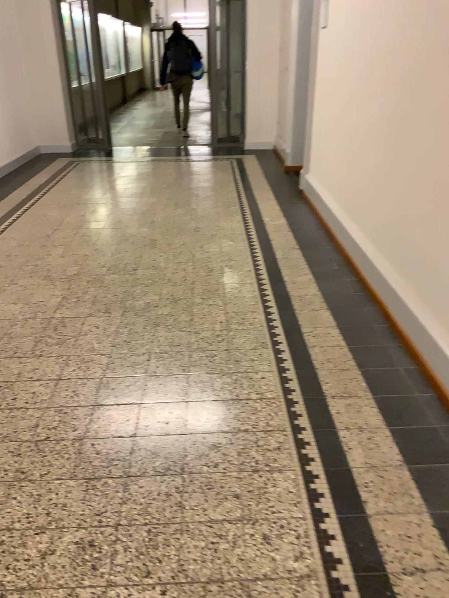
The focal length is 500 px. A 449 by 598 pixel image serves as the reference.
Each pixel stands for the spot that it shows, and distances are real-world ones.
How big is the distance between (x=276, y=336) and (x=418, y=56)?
1.52 metres

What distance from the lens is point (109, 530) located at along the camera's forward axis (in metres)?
1.57

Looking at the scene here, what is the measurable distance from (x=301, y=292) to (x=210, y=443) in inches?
57.3

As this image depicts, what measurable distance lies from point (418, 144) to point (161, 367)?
5.29 feet

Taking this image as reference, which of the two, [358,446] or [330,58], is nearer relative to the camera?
[358,446]

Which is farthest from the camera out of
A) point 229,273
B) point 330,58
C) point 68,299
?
point 330,58

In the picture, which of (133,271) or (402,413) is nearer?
(402,413)

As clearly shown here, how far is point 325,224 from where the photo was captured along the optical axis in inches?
168

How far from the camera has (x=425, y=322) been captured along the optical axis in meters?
2.31

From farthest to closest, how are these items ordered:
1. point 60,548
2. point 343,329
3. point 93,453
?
point 343,329, point 93,453, point 60,548

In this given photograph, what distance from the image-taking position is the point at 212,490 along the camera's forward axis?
171cm

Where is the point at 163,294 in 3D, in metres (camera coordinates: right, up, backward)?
(-0.38, -0.01, -3.12)

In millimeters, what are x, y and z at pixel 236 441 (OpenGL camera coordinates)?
(49, -580, -1924)

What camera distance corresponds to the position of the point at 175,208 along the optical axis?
4789mm

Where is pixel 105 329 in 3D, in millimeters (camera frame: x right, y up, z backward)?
(-650, -203, -2719)

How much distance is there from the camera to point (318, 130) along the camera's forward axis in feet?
14.7

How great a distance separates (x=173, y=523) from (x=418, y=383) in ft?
4.13

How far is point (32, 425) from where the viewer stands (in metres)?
2.02

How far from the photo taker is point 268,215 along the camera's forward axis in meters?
4.55

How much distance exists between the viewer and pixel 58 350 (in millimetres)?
2525

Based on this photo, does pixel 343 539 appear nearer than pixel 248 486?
Yes

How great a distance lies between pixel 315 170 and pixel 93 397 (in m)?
3.23

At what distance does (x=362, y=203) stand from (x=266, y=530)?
2246 mm
